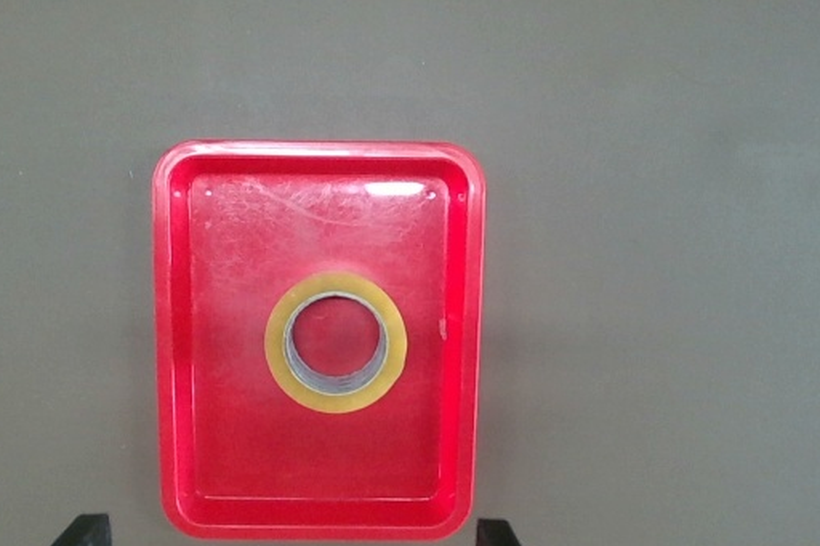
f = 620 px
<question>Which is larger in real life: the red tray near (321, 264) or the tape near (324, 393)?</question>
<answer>red tray</answer>
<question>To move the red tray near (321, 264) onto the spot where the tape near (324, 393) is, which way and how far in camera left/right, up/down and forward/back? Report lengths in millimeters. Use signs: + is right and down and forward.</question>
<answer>(4, 104, -35)</answer>
